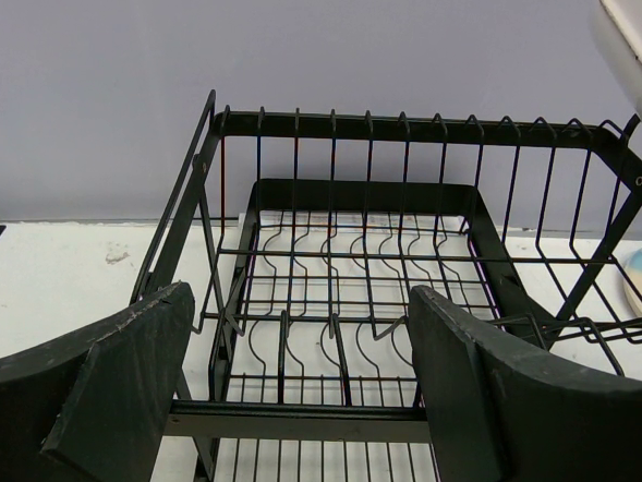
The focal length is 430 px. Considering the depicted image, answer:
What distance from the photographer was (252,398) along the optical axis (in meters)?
0.386

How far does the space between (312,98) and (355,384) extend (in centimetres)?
30.5

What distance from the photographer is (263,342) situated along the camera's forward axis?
0.427m

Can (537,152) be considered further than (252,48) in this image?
Yes

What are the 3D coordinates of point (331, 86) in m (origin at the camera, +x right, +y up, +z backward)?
(0.012, 0.167, -0.467)

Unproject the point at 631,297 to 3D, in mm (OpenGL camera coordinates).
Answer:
(357, -65, -492)

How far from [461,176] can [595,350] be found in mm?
250

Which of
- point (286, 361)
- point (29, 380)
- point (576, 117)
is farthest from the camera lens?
point (576, 117)

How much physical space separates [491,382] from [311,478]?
313mm

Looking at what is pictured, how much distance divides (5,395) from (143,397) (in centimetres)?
5.1

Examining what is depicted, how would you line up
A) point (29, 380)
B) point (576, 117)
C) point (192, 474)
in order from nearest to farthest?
point (29, 380) → point (192, 474) → point (576, 117)

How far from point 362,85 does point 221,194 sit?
21.8cm

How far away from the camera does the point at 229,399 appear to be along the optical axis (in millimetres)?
384

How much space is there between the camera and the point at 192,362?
0.411m

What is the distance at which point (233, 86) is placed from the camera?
1.515 ft

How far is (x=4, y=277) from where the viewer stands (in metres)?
0.471

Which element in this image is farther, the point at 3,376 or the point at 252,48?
the point at 252,48

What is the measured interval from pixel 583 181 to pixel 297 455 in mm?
470

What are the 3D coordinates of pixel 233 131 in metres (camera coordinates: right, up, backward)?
(-0.058, 0.073, -0.286)

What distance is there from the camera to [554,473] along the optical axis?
2.44 inches

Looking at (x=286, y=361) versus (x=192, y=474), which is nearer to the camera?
(x=192, y=474)

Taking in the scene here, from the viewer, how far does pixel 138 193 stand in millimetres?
549

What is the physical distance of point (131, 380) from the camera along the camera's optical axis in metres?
0.101
